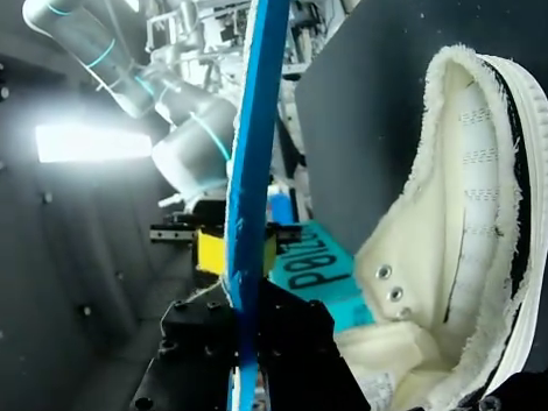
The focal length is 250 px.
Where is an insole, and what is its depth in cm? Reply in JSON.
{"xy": [252, 140], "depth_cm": 6.7}
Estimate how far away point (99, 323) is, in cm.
217.8
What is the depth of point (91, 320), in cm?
204.9
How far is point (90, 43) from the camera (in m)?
0.390
